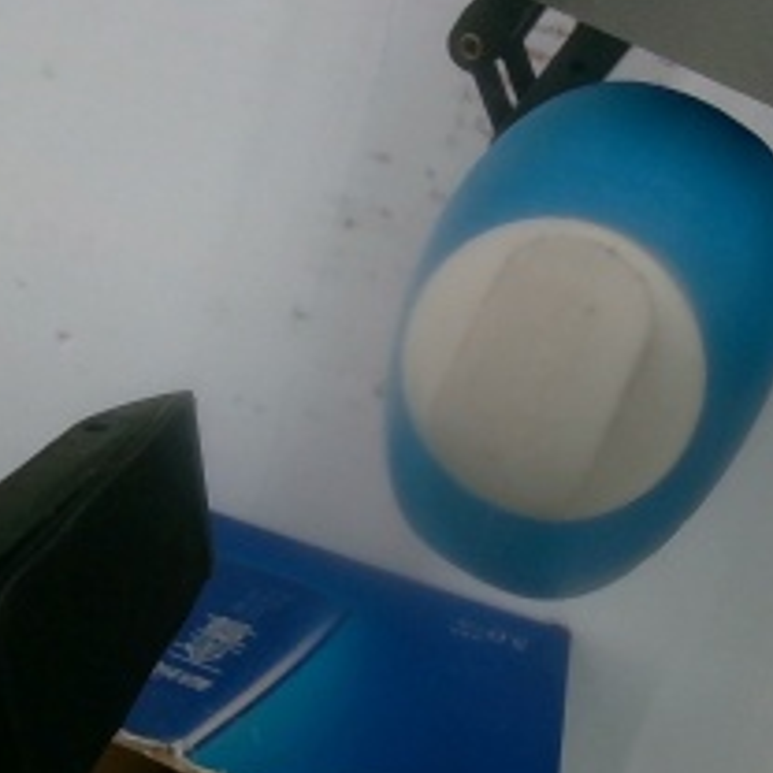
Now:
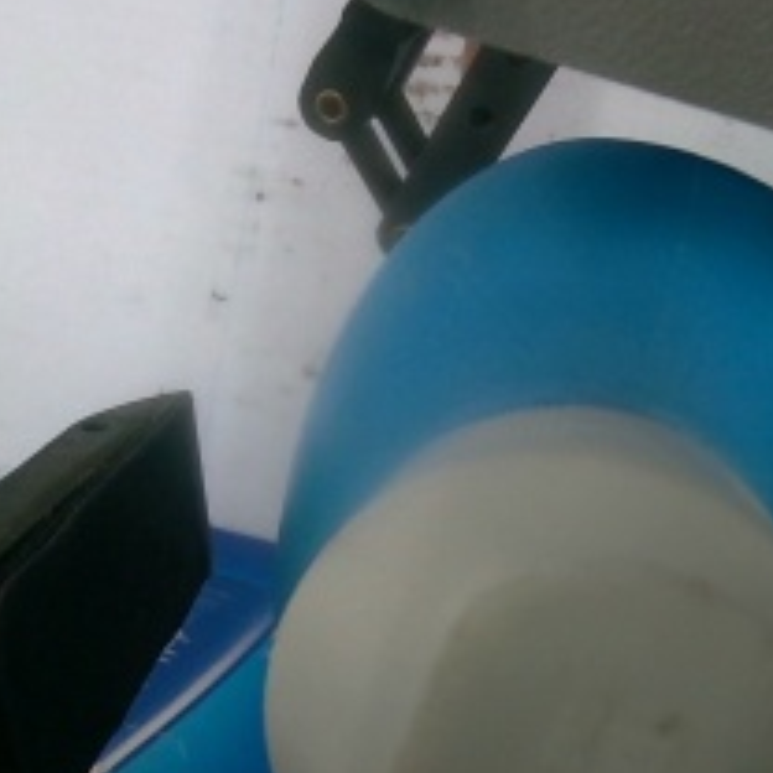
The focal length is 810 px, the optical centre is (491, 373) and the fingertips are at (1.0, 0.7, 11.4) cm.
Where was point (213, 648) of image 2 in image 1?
[280, 644]
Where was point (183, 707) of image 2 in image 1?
[255, 697]
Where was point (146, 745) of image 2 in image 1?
[223, 727]
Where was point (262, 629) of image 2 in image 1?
[325, 629]
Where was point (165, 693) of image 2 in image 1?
[239, 682]
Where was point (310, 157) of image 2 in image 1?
[400, 189]
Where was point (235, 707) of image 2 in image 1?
[305, 701]
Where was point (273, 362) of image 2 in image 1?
[345, 379]
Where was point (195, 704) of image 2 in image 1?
[266, 694]
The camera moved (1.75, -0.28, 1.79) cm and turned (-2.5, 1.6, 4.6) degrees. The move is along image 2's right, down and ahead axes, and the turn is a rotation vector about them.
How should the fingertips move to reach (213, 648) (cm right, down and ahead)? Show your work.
Same point in image 1: (280, 644)
Lens distortion: small
Corrected for the turn = (280, 644) rotated by (2.5, -1.6, -4.6) degrees = (280, 624)
Disparity in x = 280 - 213 = 67 px
Pixels from centre = 280 - 491 = -211 px
Depth = (focal length · move right - pixels from centre · move ahead) / disparity = (810 · 1.75 - (-211) · 1.79) / 67 = (1417.5 - (-377.69)) / 67 = 1795.19 / 67 = 26.8 cm
Right of the camera = (x - centre x) · depth / focal length = (213 - 491) · 26.8 / 810 = -9.2 cm
Down from the camera = (y - centre y) · depth / focal length = (648 - 373) · 26.8 / 810 = 9.1 cm
Offset = (right, down, depth) - fingertips = (-9.2, 9.1, 26.8) - (1.0, 0.7, 11.4) = (-10.2, 8.4, 15.4) cm
Would closing now pinch that exact spot? no
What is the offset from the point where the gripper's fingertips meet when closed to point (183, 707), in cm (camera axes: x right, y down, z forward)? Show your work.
Same point in image 1: (255, 697)
Lens distortion: small
Corrected for the turn = (255, 697) rotated by (2.5, -1.6, -4.6) degrees = (260, 678)
Disparity in x = 260 - 183 = 77 px
Pixels from centre = 260 - 491 = -231 px
Depth = (focal length · move right - pixels from centre · move ahead) / disparity = (810 · 1.75 - (-231) · 1.79) / 77 = (1417.5 - (-413.49)) / 77 = 1830.99 / 77 = 23.8 cm
Right of the camera = (x - centre x) · depth / focal length = (183 - 491) · 23.8 / 810 = -9.0 cm
Down from the camera = (y - centre y) · depth / focal length = (707 - 373) · 23.8 / 810 = 9.8 cm
Offset = (right, down, depth) - fingertips = (-9.0, 9.8, 23.8) - (1.0, 0.7, 11.4) = (-10.0, 9.1, 12.4) cm
Would closing now pinch that exact spot? no
